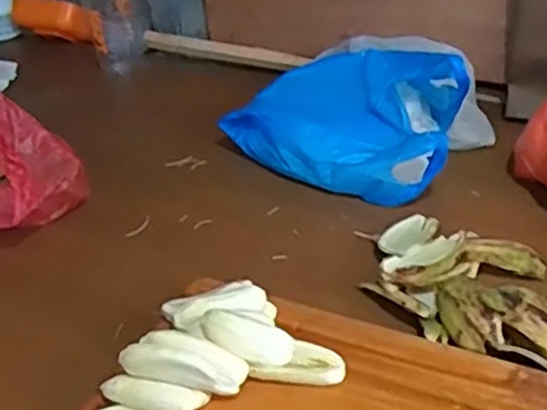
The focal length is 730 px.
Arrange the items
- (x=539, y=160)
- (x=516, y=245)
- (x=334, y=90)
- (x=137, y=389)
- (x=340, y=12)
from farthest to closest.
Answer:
(x=340, y=12)
(x=334, y=90)
(x=539, y=160)
(x=516, y=245)
(x=137, y=389)

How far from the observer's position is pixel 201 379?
0.550 metres

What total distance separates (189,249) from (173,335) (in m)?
0.282

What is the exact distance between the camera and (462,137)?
2.919 ft

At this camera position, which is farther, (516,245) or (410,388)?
(516,245)

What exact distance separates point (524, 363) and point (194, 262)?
39.8cm

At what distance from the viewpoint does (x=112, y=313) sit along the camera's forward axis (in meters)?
0.855

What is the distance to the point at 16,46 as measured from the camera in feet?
4.534

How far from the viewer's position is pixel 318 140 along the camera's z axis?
823 millimetres

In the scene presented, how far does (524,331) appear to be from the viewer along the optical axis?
581mm

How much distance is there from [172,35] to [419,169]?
0.606m

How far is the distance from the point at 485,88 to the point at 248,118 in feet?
1.140

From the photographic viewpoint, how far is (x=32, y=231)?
80.8 centimetres

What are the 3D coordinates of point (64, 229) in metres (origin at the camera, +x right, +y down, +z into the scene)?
(-0.238, 0.027, 0.829)

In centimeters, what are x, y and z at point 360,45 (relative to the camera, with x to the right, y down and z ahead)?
(12.1, -22.0, 99.0)

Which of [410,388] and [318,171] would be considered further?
[318,171]

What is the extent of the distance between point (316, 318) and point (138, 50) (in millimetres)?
786

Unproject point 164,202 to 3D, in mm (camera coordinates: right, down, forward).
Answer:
(-127, -3, 846)

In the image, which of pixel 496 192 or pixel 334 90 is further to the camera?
pixel 334 90

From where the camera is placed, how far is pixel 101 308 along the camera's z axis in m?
0.846

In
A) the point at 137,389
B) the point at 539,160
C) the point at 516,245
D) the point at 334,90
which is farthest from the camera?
the point at 334,90

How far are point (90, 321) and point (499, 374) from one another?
0.479 meters

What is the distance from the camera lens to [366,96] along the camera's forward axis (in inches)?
34.63
